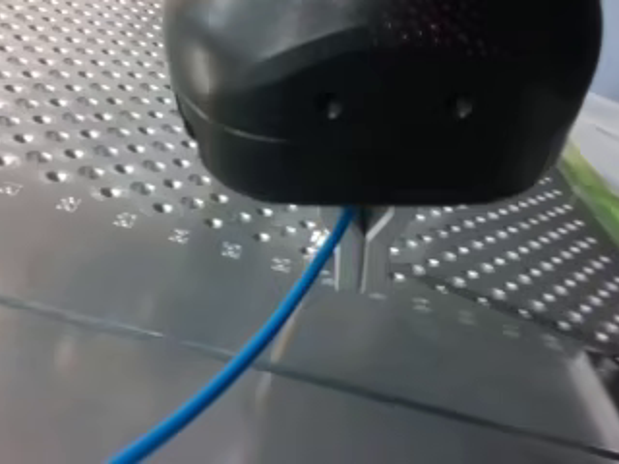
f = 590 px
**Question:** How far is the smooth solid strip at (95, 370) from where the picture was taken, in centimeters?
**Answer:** Approx. 15.8 cm

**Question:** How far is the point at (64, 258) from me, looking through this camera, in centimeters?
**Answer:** Approx. 19.0 cm

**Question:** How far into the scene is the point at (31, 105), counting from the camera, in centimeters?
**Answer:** Approx. 26.6 cm

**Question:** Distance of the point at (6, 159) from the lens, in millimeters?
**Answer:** Approx. 224 mm

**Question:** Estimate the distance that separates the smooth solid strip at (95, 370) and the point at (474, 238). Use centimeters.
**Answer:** Approx. 20.7 cm

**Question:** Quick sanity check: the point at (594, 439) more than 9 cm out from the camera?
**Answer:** Yep

